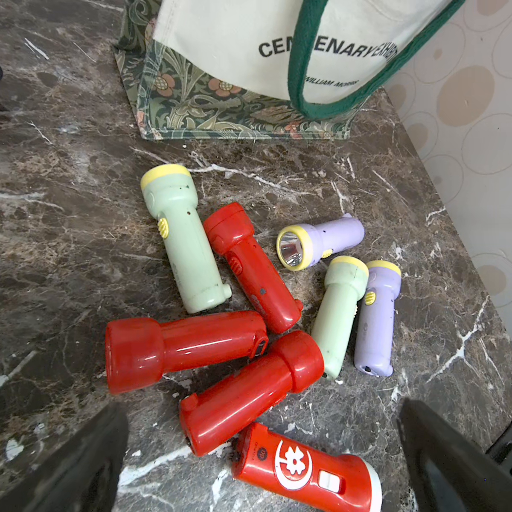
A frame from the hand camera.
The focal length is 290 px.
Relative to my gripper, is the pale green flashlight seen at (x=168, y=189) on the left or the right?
left
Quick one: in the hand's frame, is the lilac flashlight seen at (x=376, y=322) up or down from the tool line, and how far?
down 11.4 centimeters
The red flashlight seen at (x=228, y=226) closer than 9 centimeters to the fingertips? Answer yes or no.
no
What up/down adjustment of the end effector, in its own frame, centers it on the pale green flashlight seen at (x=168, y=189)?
up 2.6 centimeters
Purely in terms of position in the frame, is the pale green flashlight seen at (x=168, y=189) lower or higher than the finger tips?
higher
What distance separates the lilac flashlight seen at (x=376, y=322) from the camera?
31.3 centimeters
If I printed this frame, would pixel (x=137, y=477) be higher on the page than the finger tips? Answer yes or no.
no
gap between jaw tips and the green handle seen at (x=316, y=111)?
27.1 centimeters
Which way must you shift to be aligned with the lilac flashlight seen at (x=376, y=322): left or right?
right
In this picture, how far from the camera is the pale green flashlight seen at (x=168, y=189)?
24.0 centimeters
